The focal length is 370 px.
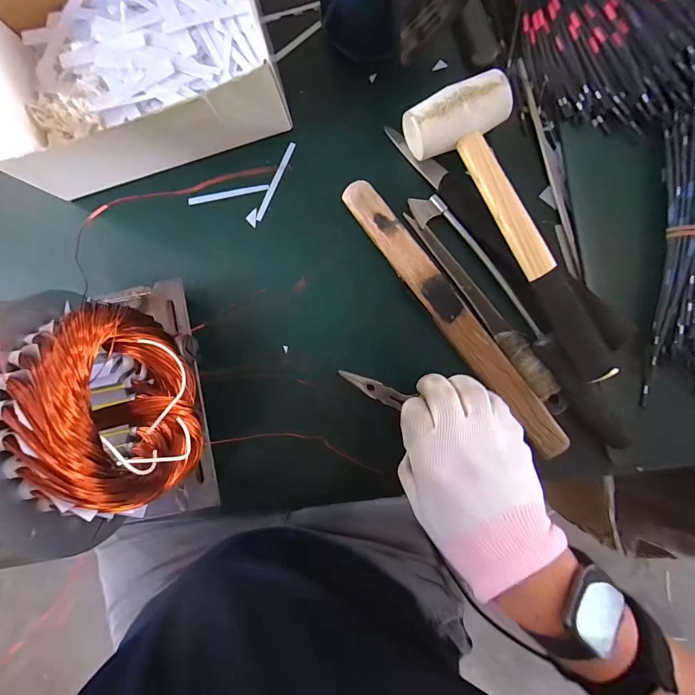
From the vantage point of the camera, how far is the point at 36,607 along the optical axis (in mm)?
1221

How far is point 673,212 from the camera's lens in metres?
0.302

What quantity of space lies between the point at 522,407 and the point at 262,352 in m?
0.233

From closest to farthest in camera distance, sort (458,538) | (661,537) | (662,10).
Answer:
(458,538), (662,10), (661,537)

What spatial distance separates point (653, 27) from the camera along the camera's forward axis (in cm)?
28.7

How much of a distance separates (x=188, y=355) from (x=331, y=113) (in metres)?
0.261

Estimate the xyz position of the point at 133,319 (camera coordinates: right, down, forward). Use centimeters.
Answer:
(-14.1, -1.9, 23.6)

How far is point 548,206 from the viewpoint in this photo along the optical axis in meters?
0.324

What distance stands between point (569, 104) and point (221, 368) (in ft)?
1.264

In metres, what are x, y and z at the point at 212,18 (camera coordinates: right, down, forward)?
(-0.119, -0.289, 0.306)

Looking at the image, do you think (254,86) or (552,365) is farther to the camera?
(552,365)

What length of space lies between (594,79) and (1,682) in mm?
2082

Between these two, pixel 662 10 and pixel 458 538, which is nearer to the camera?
pixel 458 538

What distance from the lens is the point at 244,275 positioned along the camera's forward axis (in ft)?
1.139

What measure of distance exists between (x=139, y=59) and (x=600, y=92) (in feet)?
1.310

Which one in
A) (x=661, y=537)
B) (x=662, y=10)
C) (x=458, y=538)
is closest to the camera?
(x=458, y=538)

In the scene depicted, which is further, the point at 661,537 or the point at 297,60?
the point at 661,537

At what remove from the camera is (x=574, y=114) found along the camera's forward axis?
31.3cm

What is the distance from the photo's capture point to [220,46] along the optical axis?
309 mm

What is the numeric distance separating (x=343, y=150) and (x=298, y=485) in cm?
40.0

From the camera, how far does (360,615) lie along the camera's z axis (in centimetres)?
41.0

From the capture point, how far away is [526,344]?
313 millimetres

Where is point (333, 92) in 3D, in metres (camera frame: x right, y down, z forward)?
(-0.014, -0.245, 0.342)
